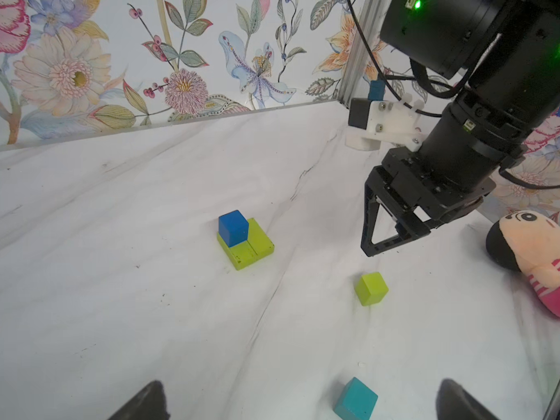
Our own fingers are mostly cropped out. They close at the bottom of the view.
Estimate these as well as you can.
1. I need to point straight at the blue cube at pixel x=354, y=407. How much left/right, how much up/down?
2.1 inches right, then 6.8 inches down.
